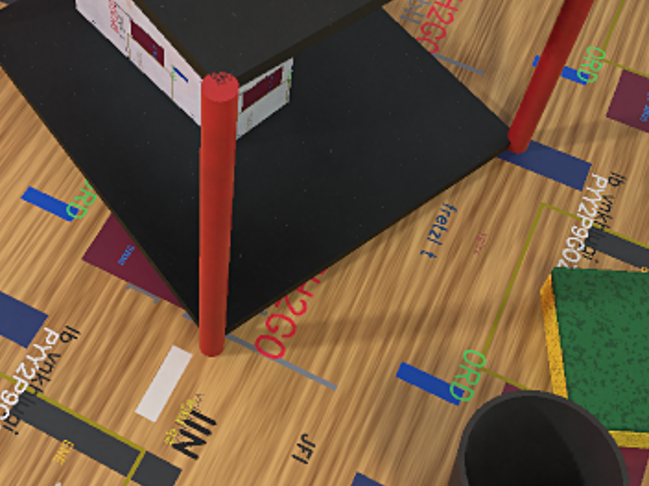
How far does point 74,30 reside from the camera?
0.757m

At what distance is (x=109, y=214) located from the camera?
0.697 meters

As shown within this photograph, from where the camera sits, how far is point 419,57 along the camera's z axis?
0.775m

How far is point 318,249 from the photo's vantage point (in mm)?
691

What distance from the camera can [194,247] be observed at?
682 millimetres

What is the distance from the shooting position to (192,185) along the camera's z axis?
704mm

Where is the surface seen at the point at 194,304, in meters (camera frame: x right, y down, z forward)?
(-0.080, 0.038, 0.663)

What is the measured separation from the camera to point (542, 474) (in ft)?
1.962

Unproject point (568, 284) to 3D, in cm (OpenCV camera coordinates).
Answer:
(14.4, 2.3, 67.2)

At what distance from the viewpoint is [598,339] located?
65.7 centimetres

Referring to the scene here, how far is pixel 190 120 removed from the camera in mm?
729
